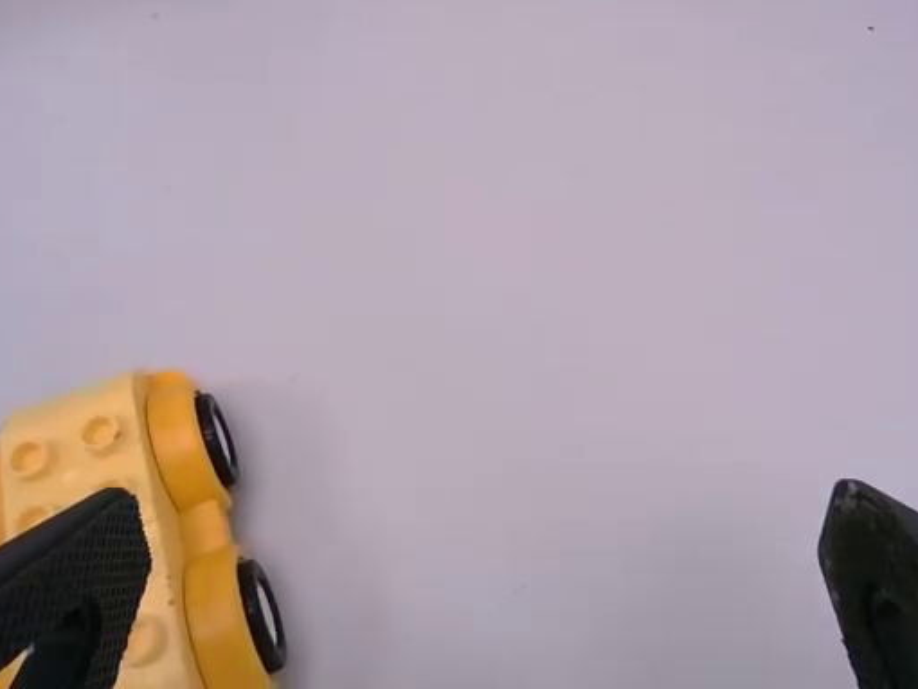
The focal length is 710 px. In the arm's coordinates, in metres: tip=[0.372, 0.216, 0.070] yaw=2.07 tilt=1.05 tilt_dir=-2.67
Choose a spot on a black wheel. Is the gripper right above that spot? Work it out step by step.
Black wheel: pixel (215, 432)
Where the gripper would land: (460, 631)
Error right in the image ≈ -0.065 m
Error up in the image ≈ 0.042 m
Image right, in the arm's axes = (cos(yaw), sin(yaw)) = (cos(2.07), sin(2.07)) = (-0.479, 0.878)
Image up, in the arm's axes = (-sin(yaw), cos(yaw)) = (-0.878, -0.479)
Move = error right * image right + error up * image up = -0.065 * (-0.479, 0.878) + 0.042 * (-0.878, -0.479) = (-0.006, -0.077) m
Target = tip + move = (0.372, 0.216) + (-0.006, -0.077) = (0.366, 0.139) m
Length of the move = sqrt((-0.006)^2 + (-0.077)^2) = 0.077 m
Lined up (within 0.02 m)? 0.077 >= 0.02, so no
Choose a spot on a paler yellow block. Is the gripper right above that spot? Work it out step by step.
Paler yellow block: pixel (146, 436)
Where the gripper would land: (460, 631)
Error right in the image ≈ -0.078 m
Error up in the image ≈ 0.037 m
Image right, in the arm's axes = (cos(yaw), sin(yaw)) = (cos(2.07), sin(2.07)) = (-0.479, 0.878)
Image up, in the arm's axes = (-sin(yaw), cos(yaw)) = (-0.878, -0.479)
Move = error right * image right + error up * image up = -0.078 * (-0.479, 0.878) + 0.037 * (-0.878, -0.479) = (0.005, -0.086) m
Target = tip + move = (0.372, 0.216) + (0.005, -0.086) = (0.377, 0.130) m
Length of the move = sqrt(0.005^2 + (-0.086)^2) = 0.086 m
Lined up (within 0.02 m)? 0.086 >= 0.02, so no
